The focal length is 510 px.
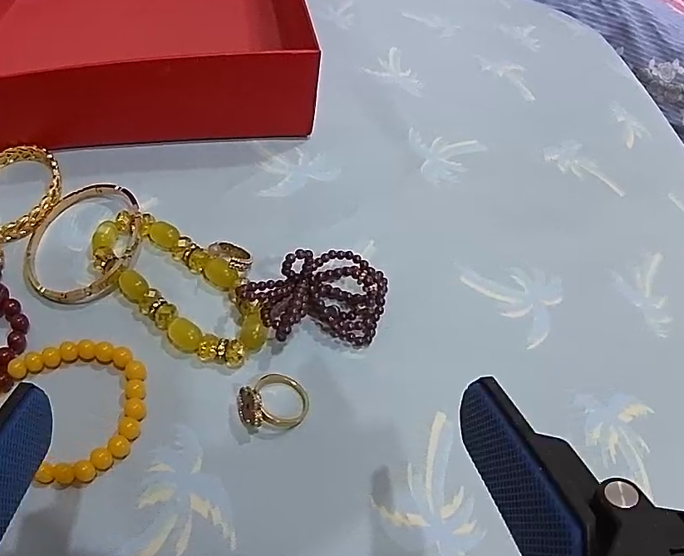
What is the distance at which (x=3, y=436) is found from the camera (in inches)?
3.18

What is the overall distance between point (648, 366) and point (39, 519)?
25.3 cm

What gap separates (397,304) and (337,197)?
6.2 centimetres

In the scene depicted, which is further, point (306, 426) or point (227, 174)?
point (227, 174)

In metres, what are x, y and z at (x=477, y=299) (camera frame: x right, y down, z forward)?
(0.058, 0.010, 0.216)

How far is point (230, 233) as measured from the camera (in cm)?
21.8

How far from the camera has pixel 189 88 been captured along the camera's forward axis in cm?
22.0

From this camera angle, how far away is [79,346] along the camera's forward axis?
170 mm

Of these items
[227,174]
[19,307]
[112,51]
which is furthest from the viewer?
[112,51]

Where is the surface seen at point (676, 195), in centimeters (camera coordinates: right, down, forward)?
(22.5, -4.9, 28.7)

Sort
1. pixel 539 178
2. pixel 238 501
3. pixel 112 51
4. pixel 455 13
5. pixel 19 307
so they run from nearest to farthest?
pixel 238 501, pixel 19 307, pixel 539 178, pixel 112 51, pixel 455 13

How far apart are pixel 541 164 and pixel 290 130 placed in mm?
144

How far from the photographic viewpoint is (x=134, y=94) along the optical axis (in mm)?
215

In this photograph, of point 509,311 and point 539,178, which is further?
point 539,178

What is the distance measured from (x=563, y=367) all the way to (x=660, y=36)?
0.509m

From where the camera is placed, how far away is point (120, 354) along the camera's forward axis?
171mm

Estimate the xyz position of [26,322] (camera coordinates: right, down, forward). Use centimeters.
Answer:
(-12.1, 1.9, 17.3)

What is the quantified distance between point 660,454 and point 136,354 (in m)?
0.219

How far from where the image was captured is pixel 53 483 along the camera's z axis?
0.471ft

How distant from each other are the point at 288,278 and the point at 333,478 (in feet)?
0.249

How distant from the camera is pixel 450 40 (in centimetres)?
35.3

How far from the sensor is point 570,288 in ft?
0.741

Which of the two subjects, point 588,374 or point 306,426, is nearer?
point 306,426
